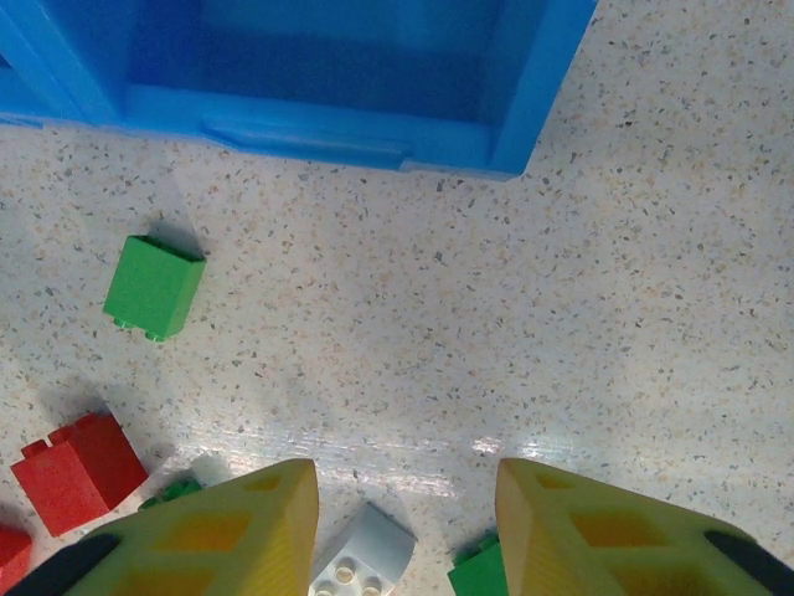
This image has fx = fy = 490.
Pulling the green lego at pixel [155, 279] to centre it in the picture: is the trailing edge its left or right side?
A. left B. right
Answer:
A
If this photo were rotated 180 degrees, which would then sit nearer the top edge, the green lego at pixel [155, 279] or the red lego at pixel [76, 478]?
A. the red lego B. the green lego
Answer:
A
